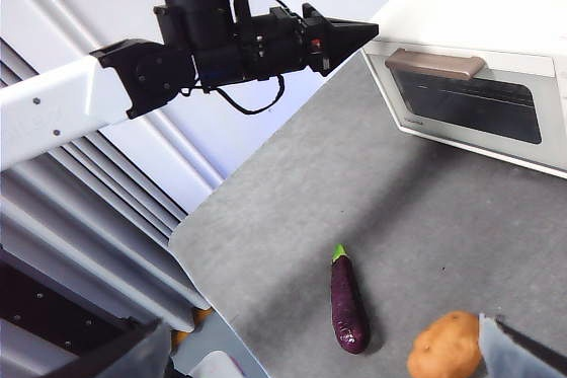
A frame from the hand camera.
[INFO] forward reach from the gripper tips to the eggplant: 39.8 centimeters
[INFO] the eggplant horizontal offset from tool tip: 2.1 centimeters right
